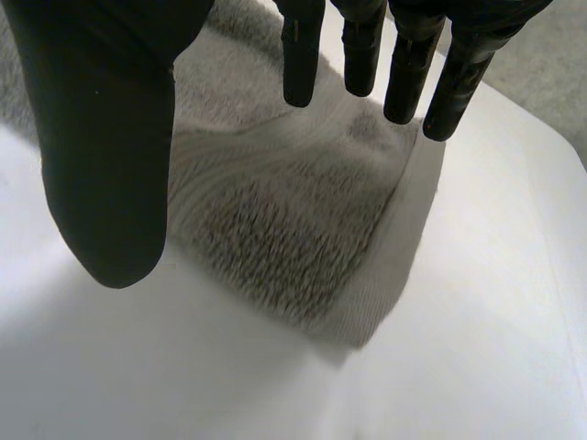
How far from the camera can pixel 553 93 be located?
591mm

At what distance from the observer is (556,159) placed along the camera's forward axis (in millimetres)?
521

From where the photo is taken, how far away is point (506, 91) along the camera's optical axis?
0.615 meters

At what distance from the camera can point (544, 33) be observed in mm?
554

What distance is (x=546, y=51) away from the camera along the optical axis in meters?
0.565

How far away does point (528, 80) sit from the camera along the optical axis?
0.594 metres

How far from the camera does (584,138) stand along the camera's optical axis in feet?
2.000

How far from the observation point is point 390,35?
1.898ft

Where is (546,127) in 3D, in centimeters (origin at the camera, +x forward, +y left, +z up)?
(59.5, -42.5, 14.8)

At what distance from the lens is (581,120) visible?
59.6 cm
